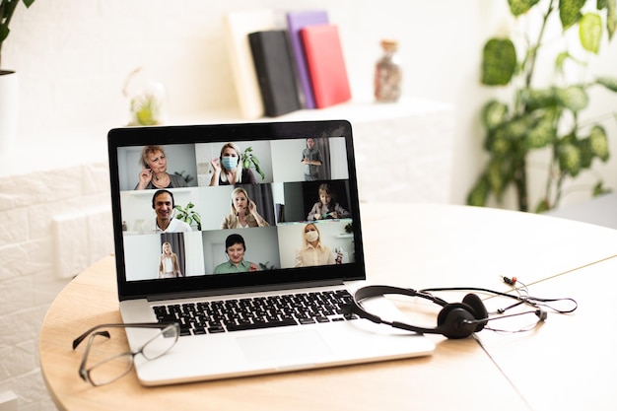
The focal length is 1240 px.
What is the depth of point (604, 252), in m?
1.850
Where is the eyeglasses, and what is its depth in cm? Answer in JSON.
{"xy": [124, 358], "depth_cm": 147.2}
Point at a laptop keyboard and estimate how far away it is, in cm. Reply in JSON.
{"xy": [257, 311], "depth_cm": 157.7}
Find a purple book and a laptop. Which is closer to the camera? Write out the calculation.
Purple book: at (300, 50), depth ≈ 281.6 cm
Laptop: at (244, 250), depth ≈ 164.4 cm
Compare the depths: 164.4 < 281.6
Answer: laptop
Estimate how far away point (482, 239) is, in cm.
190.8
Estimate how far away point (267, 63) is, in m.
2.701
